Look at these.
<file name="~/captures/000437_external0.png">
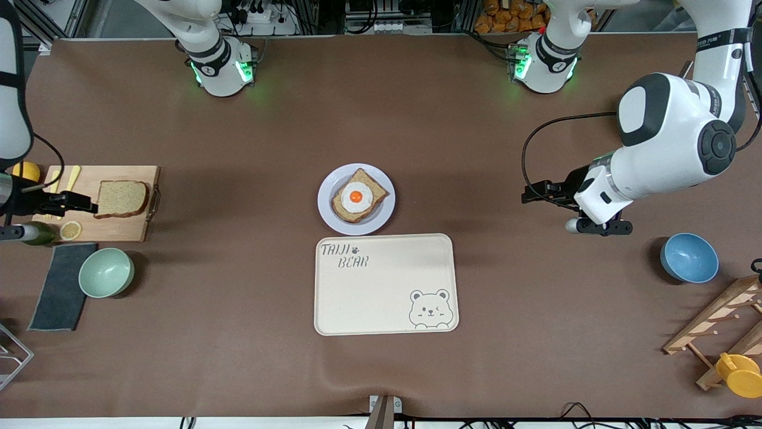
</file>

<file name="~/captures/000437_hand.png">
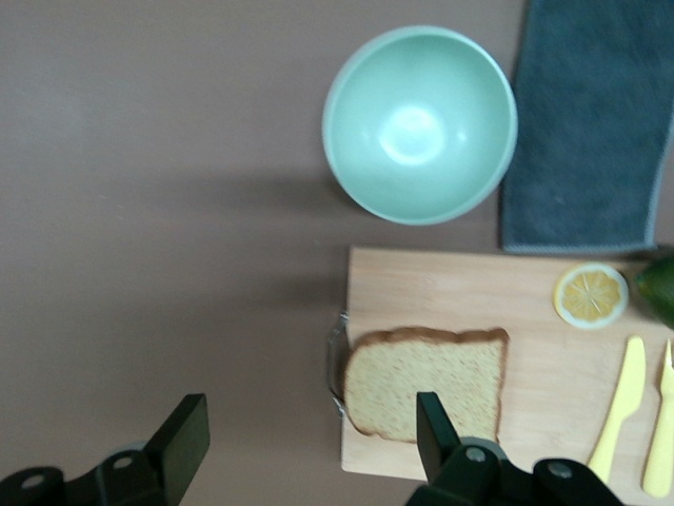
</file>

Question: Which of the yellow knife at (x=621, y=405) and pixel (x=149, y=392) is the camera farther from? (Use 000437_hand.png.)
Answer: pixel (x=149, y=392)

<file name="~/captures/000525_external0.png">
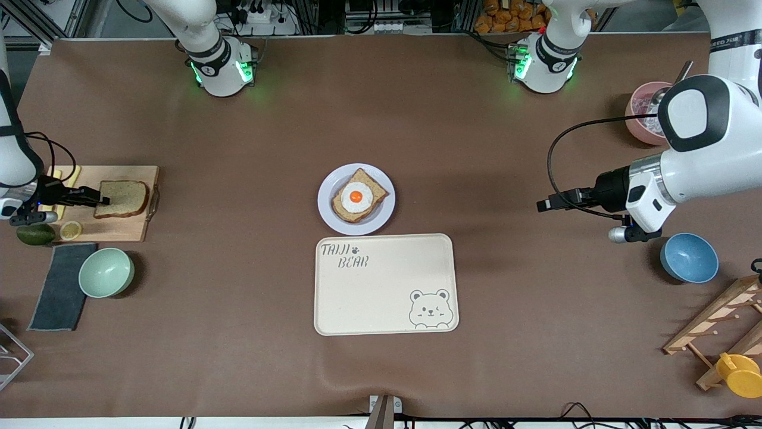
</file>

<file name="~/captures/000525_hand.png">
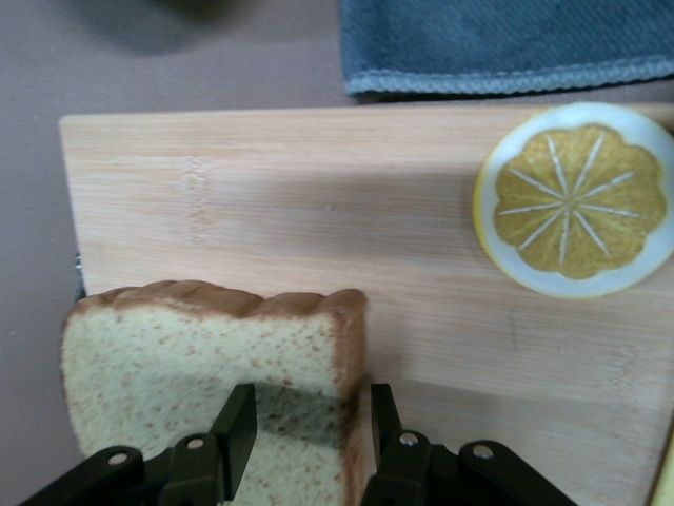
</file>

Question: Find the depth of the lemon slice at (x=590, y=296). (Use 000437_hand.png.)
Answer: 0.343 metres

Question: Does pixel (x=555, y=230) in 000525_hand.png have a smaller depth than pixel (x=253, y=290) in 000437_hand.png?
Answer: yep

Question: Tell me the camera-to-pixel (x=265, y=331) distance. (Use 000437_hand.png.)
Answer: 0.401 metres

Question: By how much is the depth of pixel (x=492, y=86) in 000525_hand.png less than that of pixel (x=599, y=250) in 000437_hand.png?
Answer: 0.212 metres

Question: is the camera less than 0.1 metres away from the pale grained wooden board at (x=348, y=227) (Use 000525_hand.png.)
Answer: nope

